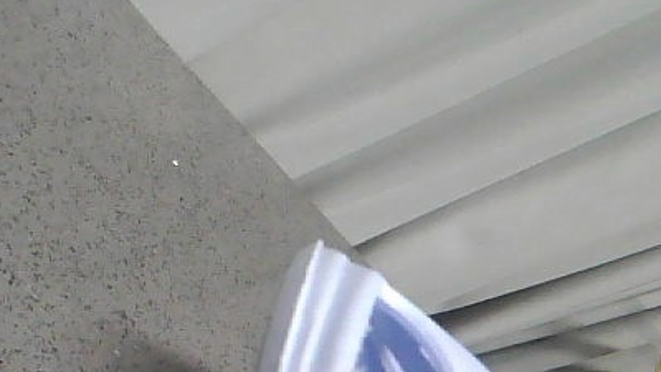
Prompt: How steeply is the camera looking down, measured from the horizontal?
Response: 18°

